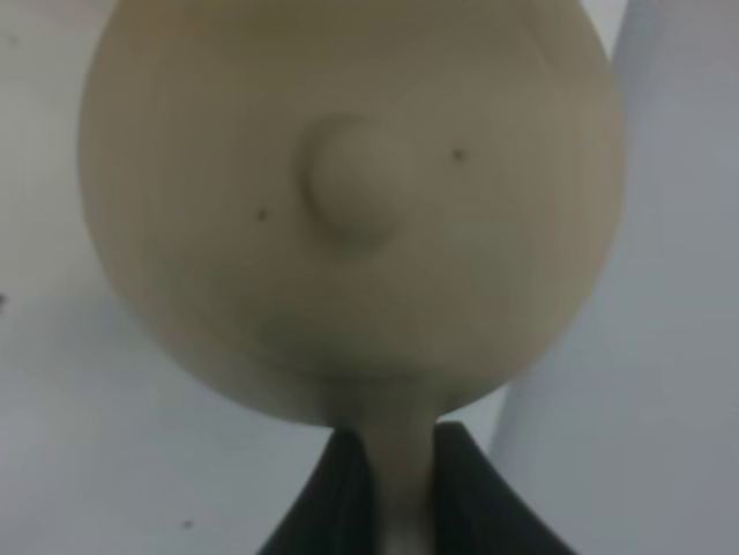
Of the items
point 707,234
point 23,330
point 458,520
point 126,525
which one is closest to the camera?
point 458,520

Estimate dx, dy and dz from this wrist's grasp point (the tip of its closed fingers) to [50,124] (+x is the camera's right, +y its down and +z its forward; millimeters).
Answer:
(-80, -68, 48)

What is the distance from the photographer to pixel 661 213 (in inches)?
14.48

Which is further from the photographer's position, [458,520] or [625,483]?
[625,483]

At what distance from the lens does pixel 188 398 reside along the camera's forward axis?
0.235m

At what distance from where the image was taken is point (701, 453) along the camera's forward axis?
38.1 cm

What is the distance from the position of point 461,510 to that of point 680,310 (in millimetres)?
322

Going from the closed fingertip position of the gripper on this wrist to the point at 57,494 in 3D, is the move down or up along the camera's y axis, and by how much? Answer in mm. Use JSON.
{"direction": "down", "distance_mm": 32}

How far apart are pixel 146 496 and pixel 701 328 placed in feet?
0.928

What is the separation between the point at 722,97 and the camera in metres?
0.342

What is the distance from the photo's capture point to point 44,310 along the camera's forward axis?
18.3cm

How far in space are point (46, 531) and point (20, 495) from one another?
0.062 ft

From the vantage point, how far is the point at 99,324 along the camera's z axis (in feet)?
0.648

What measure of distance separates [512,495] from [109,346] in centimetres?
14.6

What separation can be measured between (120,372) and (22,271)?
0.158 ft

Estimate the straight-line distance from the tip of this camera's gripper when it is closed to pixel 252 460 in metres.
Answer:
0.168

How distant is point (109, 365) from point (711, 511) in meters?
0.335

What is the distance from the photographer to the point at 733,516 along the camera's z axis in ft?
1.240

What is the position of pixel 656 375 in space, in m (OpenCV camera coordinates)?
(0.158, 0.051, 0.384)

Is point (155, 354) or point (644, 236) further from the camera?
point (644, 236)

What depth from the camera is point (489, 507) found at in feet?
0.287

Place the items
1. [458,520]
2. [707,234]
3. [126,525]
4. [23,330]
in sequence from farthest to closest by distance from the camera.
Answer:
[707,234]
[126,525]
[23,330]
[458,520]

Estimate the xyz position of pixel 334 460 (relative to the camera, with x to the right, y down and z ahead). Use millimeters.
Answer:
(-5, 26, 102)

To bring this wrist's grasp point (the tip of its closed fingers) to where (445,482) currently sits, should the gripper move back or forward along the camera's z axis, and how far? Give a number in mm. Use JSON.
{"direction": "back", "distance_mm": 24}

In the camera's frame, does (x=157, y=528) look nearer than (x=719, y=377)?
Yes

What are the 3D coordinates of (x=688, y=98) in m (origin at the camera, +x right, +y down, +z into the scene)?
(0.160, -0.091, 0.350)

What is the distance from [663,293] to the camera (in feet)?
1.228
